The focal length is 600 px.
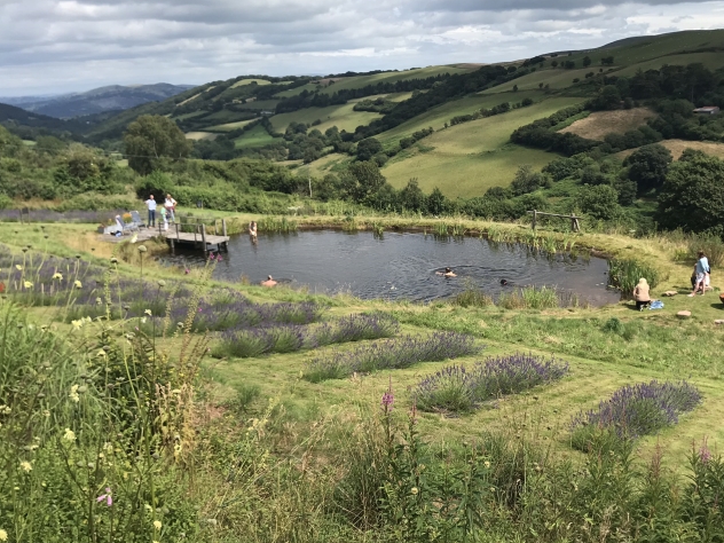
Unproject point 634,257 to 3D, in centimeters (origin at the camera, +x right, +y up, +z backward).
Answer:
(981, 51, -2128)

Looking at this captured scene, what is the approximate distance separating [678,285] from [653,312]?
153 inches

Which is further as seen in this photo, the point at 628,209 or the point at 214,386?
the point at 628,209

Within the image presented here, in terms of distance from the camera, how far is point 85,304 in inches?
394

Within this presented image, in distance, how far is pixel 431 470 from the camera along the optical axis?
4.14m

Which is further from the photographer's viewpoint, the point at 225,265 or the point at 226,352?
the point at 225,265

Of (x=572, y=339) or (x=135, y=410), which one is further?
(x=572, y=339)

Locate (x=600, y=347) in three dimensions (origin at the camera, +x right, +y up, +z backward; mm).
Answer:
(4564, -1454, -11358)

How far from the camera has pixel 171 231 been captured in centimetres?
2651

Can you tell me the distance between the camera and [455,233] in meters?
28.8

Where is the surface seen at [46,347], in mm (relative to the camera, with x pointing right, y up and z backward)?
(-2727, -656, -5376)

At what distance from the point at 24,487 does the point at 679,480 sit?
4773mm

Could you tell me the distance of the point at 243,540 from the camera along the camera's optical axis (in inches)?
145

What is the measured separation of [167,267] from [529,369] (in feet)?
51.2

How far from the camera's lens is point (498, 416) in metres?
6.03

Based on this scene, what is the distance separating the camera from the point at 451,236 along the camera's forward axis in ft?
93.9

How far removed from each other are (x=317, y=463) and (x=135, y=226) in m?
24.0

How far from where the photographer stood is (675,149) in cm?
6545

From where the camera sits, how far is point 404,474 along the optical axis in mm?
3943

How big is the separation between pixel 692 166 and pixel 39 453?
3154 centimetres

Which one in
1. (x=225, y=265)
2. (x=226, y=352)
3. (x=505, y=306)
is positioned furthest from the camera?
(x=225, y=265)

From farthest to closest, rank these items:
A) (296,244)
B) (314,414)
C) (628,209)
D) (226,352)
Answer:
(628,209), (296,244), (226,352), (314,414)

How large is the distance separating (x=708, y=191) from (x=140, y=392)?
1165 inches
